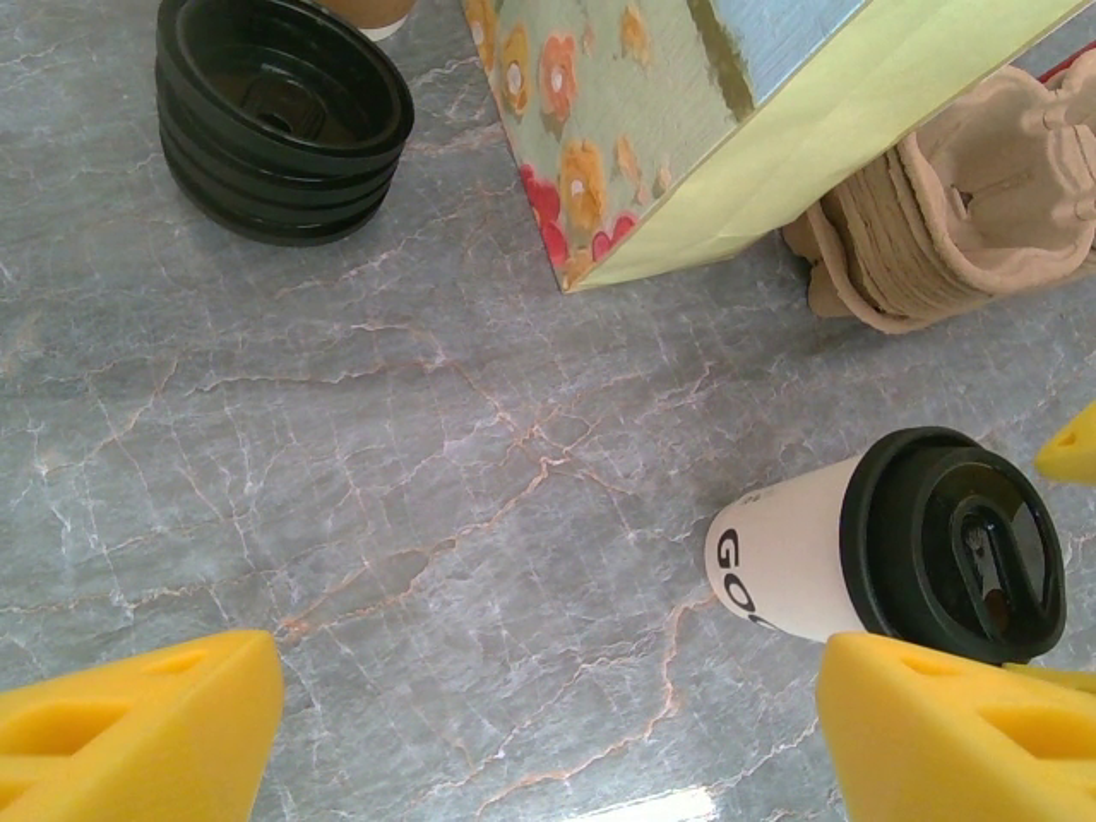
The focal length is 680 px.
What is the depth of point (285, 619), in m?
0.257
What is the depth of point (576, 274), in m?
0.314
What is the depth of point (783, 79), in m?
0.184
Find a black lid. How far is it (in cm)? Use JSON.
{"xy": [953, 569], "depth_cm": 21.5}
